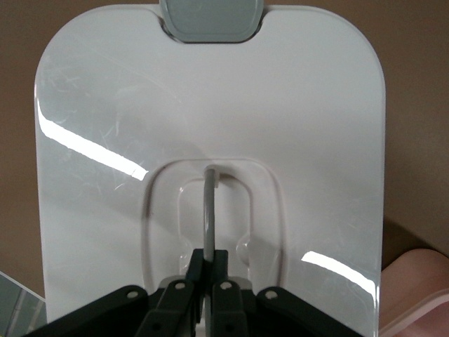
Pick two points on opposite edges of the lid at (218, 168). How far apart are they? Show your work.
Real span: about 22.3 cm
Opposite edges: (37, 165), (383, 172)
Span in pixels = sqrt((383 - 37)^2 + (172 - 165)^2) = 346 px
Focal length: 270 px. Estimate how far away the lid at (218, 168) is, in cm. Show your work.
Depth = focal length * real span / span in pixels = 270 * 22.3 / 346 = 17.4 cm
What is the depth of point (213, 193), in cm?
16.5
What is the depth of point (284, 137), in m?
0.173
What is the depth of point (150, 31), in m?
0.166
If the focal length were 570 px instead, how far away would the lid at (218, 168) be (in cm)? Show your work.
Depth = focal length * real span / span in pixels = 570 * 22.3 / 346 = 36.7 cm
